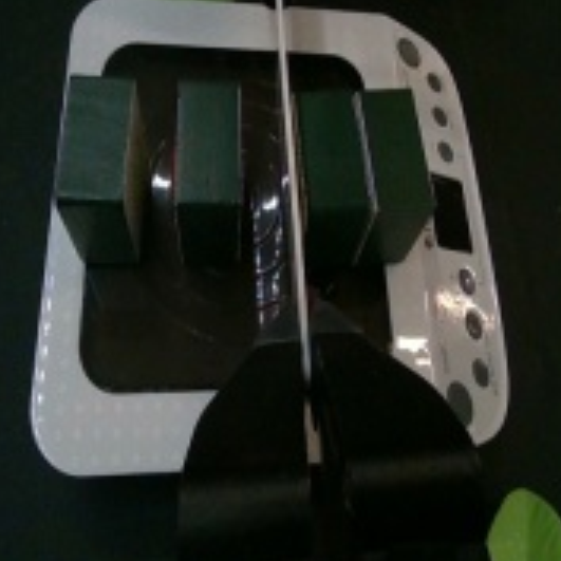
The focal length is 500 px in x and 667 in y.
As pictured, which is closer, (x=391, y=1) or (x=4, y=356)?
(x=4, y=356)

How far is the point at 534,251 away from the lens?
236 mm

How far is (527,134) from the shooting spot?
255 mm

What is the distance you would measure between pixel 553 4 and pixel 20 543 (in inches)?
13.08

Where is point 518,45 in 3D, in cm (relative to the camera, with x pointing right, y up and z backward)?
(13.4, 9.9, -27.0)

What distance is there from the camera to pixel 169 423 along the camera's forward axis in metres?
0.163

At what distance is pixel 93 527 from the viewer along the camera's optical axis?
0.179 metres

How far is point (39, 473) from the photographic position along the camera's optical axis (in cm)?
18.2

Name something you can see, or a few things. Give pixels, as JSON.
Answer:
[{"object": "sushi roll", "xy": [207, 163]}, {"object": "white scale", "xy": [112, 385]}, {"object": "thin blade", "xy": [290, 131]}]

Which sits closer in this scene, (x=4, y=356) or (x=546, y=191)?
(x=4, y=356)

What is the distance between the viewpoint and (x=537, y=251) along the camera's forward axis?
237mm

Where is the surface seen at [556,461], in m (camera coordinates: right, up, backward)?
(0.117, -0.058, -0.209)

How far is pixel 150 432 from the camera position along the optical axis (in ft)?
0.531

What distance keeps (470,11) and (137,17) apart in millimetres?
183

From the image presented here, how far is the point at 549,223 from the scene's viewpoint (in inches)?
9.51

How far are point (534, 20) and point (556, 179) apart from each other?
3.09 inches

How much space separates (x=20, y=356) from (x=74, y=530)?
54mm
